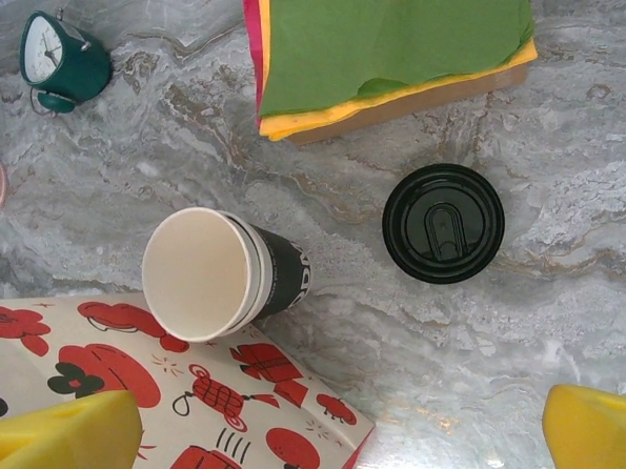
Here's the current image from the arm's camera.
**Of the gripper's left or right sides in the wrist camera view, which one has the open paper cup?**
left

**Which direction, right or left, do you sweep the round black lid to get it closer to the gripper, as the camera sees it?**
left

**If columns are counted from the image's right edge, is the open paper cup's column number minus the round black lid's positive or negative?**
positive

